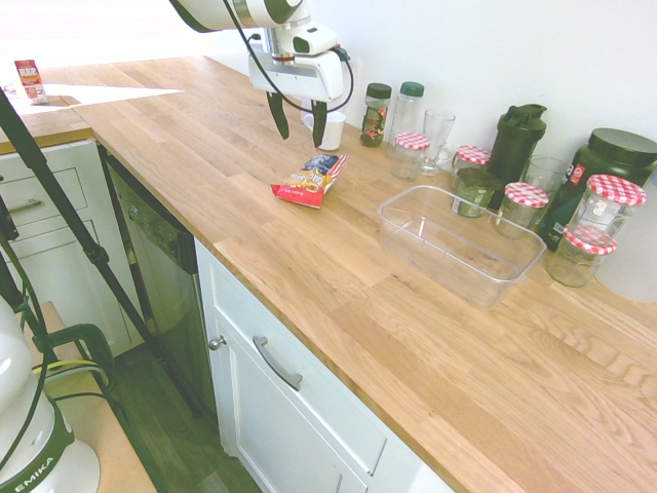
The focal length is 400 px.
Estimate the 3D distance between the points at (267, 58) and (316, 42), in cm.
12.8
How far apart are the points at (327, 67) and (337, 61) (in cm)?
2.7
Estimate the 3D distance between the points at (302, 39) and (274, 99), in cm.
16.0
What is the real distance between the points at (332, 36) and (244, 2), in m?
0.162
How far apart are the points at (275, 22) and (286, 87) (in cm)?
16.6
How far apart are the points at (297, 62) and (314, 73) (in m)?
0.036
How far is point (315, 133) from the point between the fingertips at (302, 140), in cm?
5.7
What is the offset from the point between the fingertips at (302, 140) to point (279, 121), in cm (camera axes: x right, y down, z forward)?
-4.5, -3.5, -0.7
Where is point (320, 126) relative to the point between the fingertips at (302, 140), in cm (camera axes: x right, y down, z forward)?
3.8, -1.1, -5.4
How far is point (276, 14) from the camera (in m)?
0.547
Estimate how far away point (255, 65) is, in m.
0.739
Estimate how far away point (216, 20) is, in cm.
56.9
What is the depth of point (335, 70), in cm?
65.9
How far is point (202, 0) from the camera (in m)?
0.547
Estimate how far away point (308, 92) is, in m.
0.698
